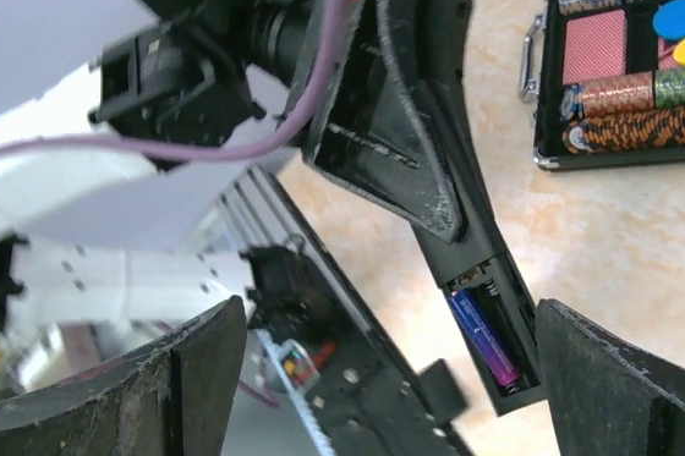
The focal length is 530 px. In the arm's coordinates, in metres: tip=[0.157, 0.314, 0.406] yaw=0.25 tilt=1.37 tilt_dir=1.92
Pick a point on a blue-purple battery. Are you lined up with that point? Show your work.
Blue-purple battery: at (477, 329)
Spot straight below the gripper: (489, 371)
Error right in the image ~ -0.001 m
Error up in the image ~ 0.016 m
Image right, in the arm's axes = (cos(yaw), sin(yaw)) = (cos(0.25), sin(0.25)) = (0.969, 0.247)
Image up, in the arm's axes = (-sin(yaw), cos(yaw)) = (-0.247, 0.969)
Move = error right * image right + error up * image up = -0.001 * (0.969, 0.247) + 0.016 * (-0.247, 0.969) = (-0.005, 0.015) m
Goal = tip + move = (0.157, 0.314) + (-0.005, 0.015) = (0.152, 0.329) m
Distance to move = sqrt((-0.005)**2 + 0.015**2) = 0.016 m
Lined up (within 0.02 m)? 0.016 < 0.02, so yes
